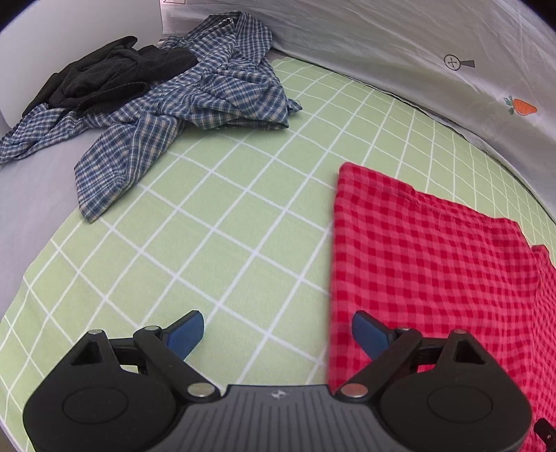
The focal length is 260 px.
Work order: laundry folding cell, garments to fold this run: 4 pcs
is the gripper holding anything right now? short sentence It isn't visibly holding anything, though its right side overlaps the red cloth in view.
Report the depth value at the spot at pixel (387, 259). 0.195m.
More than 0.08m between the camera and the spot at pixel (303, 313)? Write 1 for yes and 0 for no. 1
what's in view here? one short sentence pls A red checked cloth, a blue plaid cloth and a black cloth on a green grid-pattern surface, with a black gripper in front.
Say the depth of the blue plaid shirt at (195, 104). 0.220m.
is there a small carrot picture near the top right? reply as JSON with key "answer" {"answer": "yes"}
Check whether the black garment at (104, 77) lies at a greater depth than the spot at pixel (463, 304). Write 1 for yes and 0 for no. 1
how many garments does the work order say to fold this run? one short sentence The work order says to fold 4 pcs this run.
